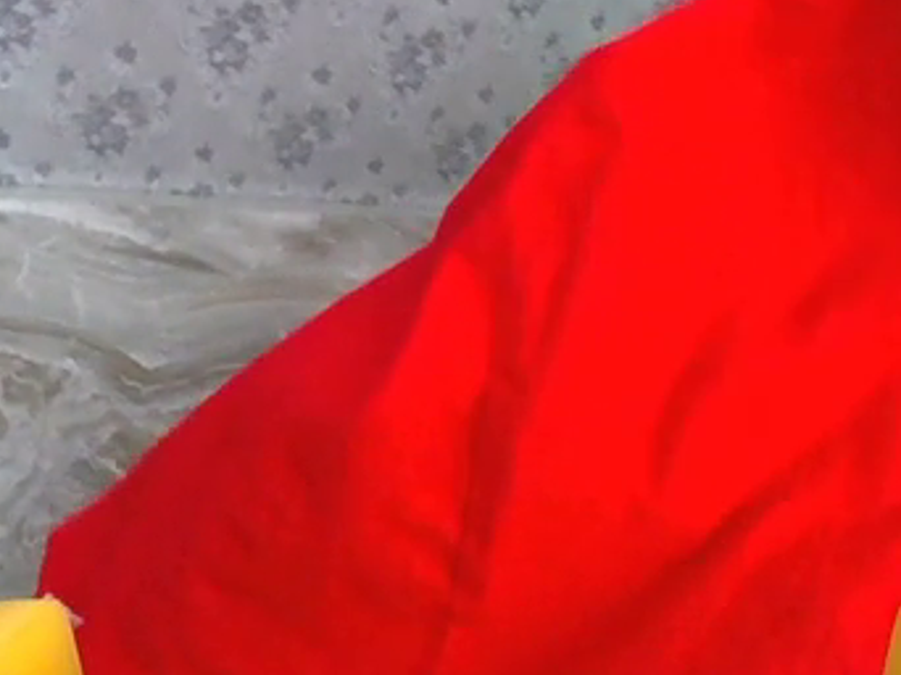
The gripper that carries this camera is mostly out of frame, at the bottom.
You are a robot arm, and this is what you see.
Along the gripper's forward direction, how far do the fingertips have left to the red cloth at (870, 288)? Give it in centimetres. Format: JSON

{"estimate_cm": 16.3}

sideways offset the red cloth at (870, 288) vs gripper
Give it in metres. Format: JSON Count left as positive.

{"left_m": -0.098}

